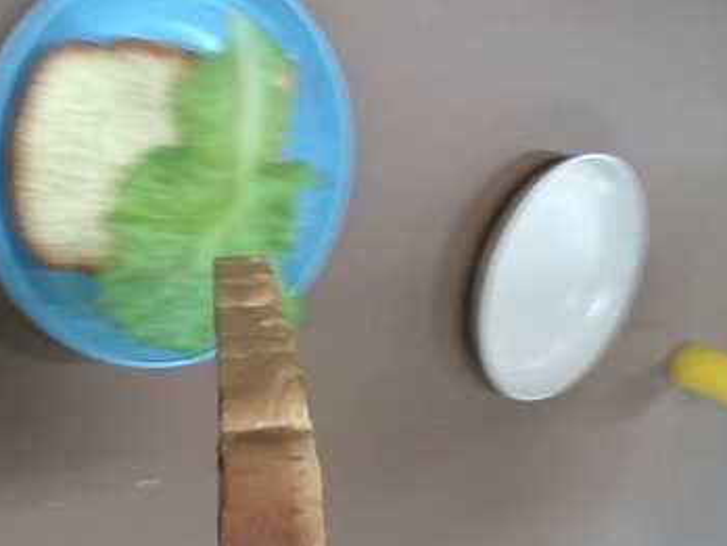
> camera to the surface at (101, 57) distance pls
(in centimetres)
roughly 35.2 cm
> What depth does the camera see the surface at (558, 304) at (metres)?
roughly 0.681 m
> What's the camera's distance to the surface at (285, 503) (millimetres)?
roughly 129 mm
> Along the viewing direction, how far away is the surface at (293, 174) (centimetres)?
roughly 41.8 cm
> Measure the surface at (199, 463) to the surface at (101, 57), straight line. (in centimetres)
roughly 24.2 cm
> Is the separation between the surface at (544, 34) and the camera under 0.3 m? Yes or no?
no
